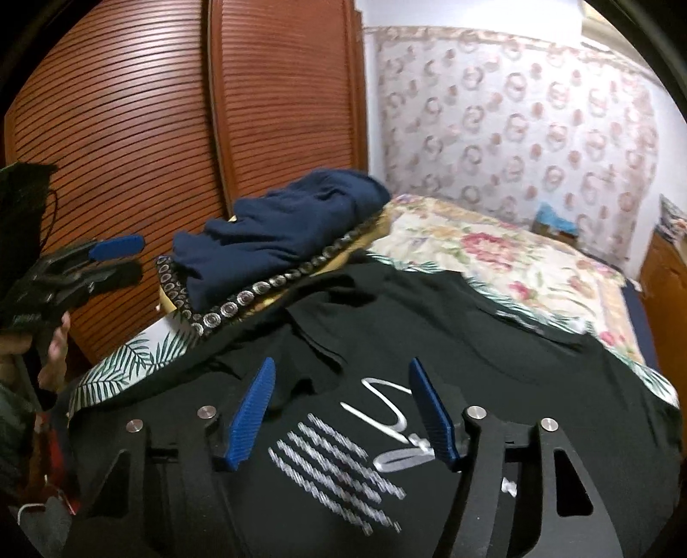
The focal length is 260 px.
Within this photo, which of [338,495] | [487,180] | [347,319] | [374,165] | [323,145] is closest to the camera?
[338,495]

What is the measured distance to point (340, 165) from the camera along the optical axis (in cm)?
111.8

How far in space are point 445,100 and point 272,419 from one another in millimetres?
2042

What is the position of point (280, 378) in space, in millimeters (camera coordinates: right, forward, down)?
(-52, 208, 73)

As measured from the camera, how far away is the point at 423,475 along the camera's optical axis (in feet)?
0.47

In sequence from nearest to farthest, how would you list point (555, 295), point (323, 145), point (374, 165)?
1. point (555, 295)
2. point (323, 145)
3. point (374, 165)

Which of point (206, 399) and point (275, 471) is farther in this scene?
point (206, 399)

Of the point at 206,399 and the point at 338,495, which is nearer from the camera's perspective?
the point at 338,495

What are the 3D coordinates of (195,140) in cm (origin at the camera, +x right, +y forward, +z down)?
(-44.1, 60.9, -44.9)

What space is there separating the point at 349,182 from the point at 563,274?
0.91m

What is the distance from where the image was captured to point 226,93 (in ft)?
1.88

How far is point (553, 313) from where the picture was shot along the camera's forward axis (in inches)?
22.65

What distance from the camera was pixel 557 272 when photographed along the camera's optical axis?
2.423 feet

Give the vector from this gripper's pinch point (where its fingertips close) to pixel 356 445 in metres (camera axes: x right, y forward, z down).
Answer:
(0.008, 0.037, 0.073)

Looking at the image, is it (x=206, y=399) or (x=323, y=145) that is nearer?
(x=206, y=399)

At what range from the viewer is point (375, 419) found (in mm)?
181

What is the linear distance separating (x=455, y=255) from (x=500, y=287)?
0.21 metres

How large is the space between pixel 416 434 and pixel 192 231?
0.83 m

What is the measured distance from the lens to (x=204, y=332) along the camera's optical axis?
0.23m

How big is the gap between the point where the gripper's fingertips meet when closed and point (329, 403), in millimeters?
82

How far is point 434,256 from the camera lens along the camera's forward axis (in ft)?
2.74

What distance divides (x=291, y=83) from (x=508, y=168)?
58.11 inches

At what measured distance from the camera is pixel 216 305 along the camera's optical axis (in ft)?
0.79

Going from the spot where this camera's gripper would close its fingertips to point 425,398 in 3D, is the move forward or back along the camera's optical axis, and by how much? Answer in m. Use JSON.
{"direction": "back", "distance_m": 0.041}

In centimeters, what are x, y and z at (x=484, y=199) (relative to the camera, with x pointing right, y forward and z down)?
(101.0, 163.5, -65.4)

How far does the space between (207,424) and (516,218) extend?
6.623ft

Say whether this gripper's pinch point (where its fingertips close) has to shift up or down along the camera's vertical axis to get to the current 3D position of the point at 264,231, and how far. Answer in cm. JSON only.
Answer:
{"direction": "up", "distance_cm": 10.0}
